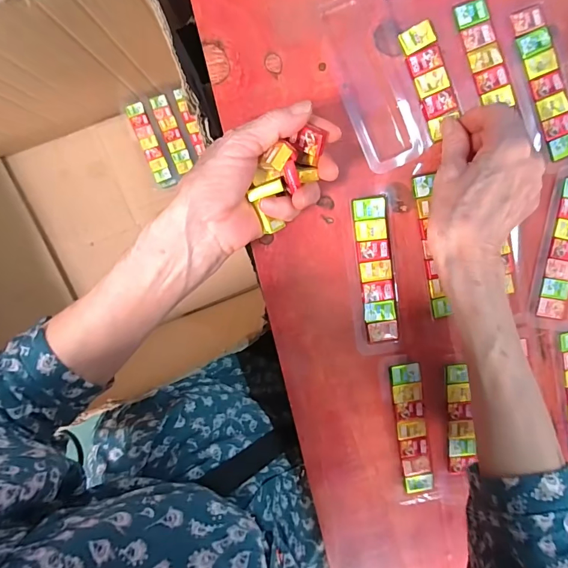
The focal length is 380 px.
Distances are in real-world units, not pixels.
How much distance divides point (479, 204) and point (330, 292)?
131mm

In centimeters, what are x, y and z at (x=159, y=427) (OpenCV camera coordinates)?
(-11.0, 12.9, 35.7)

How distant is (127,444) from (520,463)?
12.35 inches

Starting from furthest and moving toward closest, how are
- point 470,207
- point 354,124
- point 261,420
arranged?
point 261,420, point 354,124, point 470,207

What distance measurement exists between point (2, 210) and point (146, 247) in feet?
1.92

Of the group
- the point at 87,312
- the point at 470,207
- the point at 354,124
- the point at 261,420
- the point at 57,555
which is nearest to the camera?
the point at 57,555

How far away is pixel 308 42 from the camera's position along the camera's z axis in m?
0.29

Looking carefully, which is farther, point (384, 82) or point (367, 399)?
point (367, 399)

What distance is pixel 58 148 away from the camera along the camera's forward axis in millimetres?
661

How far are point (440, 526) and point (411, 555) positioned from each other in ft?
0.12

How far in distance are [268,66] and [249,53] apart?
17 mm

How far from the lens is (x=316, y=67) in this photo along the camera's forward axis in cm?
29.1

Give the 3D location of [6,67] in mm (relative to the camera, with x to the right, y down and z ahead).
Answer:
(-320, -254, 461)

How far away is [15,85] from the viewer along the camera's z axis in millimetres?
505

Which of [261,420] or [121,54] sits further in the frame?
[121,54]

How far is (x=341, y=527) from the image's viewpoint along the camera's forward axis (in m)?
0.35

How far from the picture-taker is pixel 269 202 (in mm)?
254

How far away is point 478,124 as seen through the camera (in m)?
0.26

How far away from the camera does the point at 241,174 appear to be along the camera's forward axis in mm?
239

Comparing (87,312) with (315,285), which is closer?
(87,312)

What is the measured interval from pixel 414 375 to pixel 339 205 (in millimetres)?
157

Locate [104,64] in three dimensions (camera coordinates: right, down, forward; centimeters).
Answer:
(-22.6, -28.2, 49.7)

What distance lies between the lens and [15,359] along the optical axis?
0.27m
